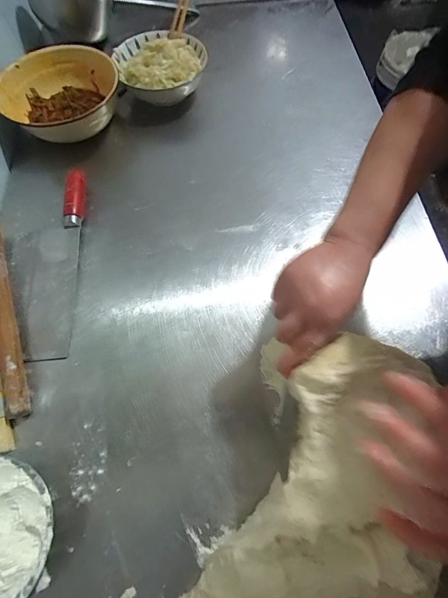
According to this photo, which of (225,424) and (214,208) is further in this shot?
(214,208)

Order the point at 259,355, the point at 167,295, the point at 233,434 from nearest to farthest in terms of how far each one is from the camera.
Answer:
the point at 233,434 → the point at 259,355 → the point at 167,295

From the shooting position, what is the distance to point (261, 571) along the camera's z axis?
246mm

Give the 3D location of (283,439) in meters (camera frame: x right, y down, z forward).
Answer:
(0.073, 0.170, 0.361)

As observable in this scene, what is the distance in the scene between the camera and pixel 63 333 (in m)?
0.428

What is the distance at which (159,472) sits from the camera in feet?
1.170

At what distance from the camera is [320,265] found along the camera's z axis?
0.271 metres

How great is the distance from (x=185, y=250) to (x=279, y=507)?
0.357m

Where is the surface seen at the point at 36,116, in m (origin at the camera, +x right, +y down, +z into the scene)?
(-0.352, -0.343, 0.597)

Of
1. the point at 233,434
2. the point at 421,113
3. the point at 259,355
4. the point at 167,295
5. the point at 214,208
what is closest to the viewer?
the point at 421,113

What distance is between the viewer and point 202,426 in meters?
0.376

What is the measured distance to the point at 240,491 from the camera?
34.6 centimetres

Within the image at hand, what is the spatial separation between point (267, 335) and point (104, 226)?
31.6cm

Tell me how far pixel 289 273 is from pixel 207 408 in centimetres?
21.1

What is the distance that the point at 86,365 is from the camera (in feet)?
1.358

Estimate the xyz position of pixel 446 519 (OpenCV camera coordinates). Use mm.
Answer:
(120, 119, 157)

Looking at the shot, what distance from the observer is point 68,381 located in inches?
15.94

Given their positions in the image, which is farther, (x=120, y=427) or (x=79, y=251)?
(x=79, y=251)

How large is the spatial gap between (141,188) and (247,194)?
0.596 feet

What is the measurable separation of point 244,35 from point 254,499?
929mm

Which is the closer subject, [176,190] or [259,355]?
[259,355]

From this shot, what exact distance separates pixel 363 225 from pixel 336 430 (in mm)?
186

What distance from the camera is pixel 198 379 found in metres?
0.398
